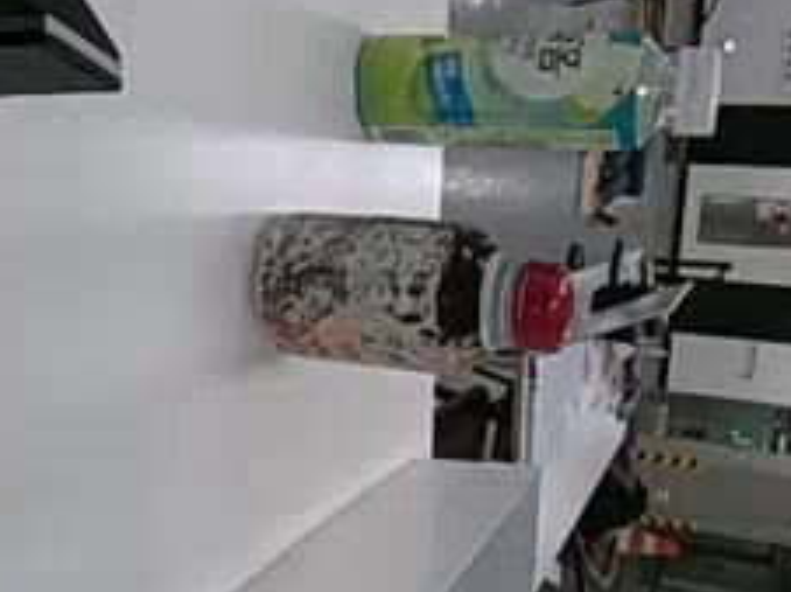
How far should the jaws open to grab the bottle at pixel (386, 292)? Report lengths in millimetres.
60

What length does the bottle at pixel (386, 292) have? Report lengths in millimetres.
132

